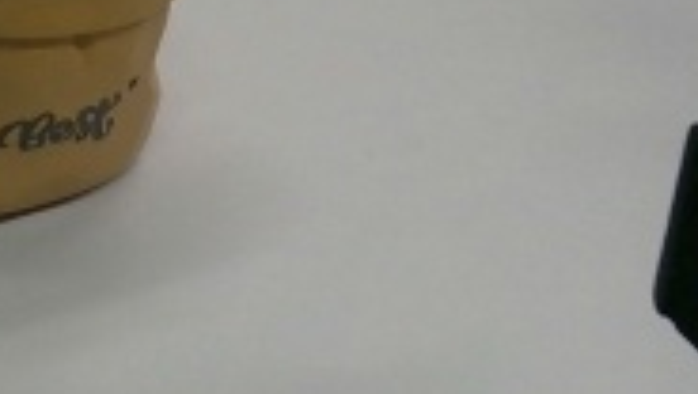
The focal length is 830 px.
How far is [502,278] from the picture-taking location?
9.86 inches

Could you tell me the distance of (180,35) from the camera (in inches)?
11.34

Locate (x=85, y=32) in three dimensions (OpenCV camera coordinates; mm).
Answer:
(-59, -37, 176)

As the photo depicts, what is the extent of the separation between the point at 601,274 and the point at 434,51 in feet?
0.363

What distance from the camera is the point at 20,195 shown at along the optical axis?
0.649ft

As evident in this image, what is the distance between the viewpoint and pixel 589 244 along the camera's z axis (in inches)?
10.80

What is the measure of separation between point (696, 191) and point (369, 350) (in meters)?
0.138

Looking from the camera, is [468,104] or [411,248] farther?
[468,104]

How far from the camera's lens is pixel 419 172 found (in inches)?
10.78

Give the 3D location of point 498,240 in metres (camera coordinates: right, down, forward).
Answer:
(0.043, 0.012, 0.262)

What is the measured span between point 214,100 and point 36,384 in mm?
120

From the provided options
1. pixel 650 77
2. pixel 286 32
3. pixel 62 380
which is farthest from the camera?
pixel 650 77

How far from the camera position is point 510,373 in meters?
0.226

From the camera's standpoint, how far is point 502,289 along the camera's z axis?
0.810ft

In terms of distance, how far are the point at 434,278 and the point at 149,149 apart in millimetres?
89

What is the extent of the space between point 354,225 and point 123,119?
0.076 meters

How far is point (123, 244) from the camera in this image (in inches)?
8.36

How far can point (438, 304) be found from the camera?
23.5 cm

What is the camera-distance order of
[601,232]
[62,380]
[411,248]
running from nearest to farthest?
[62,380] < [411,248] < [601,232]

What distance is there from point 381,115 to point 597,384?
0.107 m

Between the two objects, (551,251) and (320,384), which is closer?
(320,384)

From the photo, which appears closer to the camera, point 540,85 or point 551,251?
point 551,251

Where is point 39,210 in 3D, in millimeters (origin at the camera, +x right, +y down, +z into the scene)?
(-82, 4, 211)
